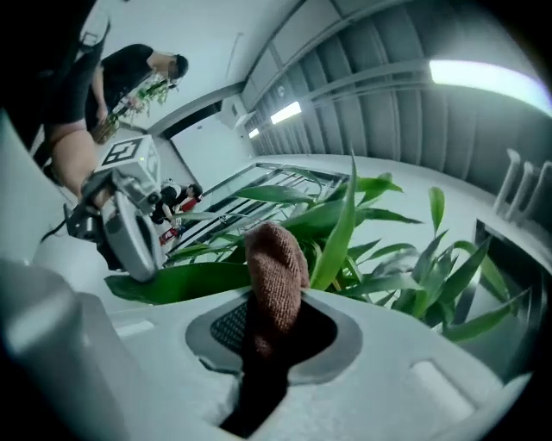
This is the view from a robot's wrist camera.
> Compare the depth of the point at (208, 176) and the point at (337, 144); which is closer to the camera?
The point at (337, 144)
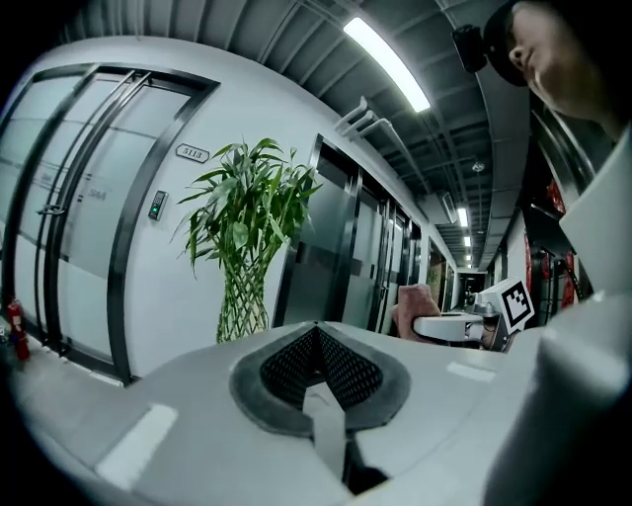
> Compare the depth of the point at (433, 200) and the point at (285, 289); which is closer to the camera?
The point at (285, 289)
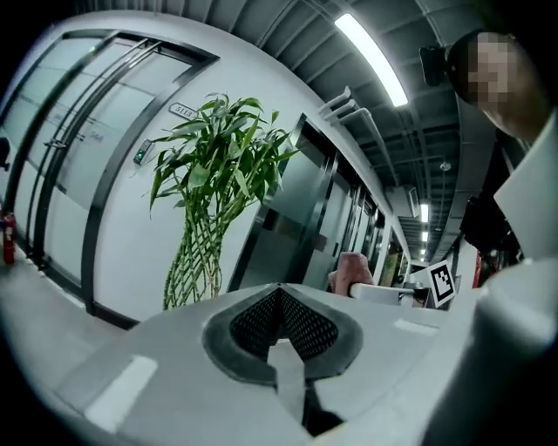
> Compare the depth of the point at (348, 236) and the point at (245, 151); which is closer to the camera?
The point at (245, 151)
